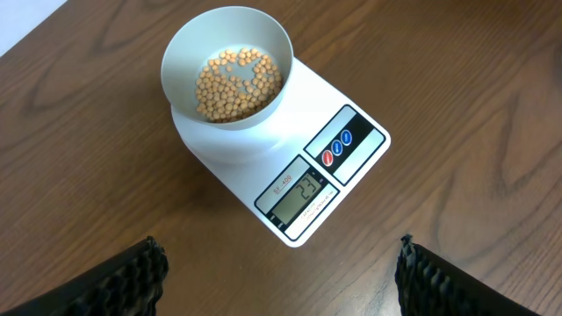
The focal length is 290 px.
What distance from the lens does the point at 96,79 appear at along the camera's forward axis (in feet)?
1.18

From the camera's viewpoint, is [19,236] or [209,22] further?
[19,236]

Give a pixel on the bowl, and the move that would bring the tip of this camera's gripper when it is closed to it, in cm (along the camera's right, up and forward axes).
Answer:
(226, 75), offset (-5.8, 11.9, 19.9)

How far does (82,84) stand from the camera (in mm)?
359

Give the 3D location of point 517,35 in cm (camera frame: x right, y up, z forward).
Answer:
(26.7, 14.0, 32.2)

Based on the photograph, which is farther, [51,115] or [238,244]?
[51,115]

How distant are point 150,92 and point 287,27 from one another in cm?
18.7

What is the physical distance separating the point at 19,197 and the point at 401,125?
44.2 cm

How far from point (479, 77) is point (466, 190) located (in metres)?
0.13

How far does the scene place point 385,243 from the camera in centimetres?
27.9

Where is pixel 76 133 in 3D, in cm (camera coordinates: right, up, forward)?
(-25.1, 2.9, 34.2)

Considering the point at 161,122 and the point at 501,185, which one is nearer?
the point at 501,185

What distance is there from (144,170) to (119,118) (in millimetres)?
77

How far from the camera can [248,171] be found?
0.937 ft

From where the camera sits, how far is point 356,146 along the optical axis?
289mm

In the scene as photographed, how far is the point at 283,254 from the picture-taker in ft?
0.93

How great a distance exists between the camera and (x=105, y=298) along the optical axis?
6.8 cm

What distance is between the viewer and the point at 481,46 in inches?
12.72
